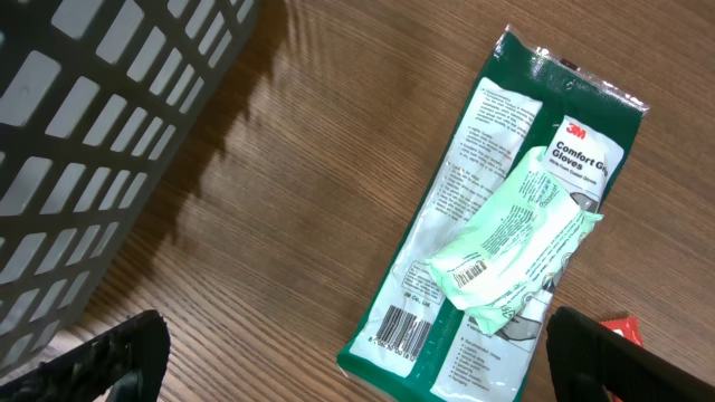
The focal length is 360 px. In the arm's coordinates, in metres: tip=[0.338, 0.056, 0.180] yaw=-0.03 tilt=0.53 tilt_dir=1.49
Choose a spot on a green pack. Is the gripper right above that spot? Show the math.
Green pack: pixel (418, 352)
Where the gripper would land: (349, 262)
Error right in the image ≈ 0.052 m
Error up in the image ≈ -0.064 m
Image right, in the arm's axes = (cos(yaw), sin(yaw)) = (cos(-0.03), sin(-0.03)) = (1.000, -0.030)
Image up, in the arm's axes = (-sin(yaw), cos(yaw)) = (0.030, 1.000)
Move = error right × image right + error up × image up = 0.052 × (1.000, -0.030) + (-0.064) × (0.030, 1.000) = (0.050, -0.066) m
New position = tip + move = (0.338, 0.056) + (0.050, -0.066) = (0.388, -0.010) m
Distance to move = √(0.050² + (-0.066)²) = 0.083 m
Lined up (within 0.02 m)? 0.083 ≥ 0.02, so no
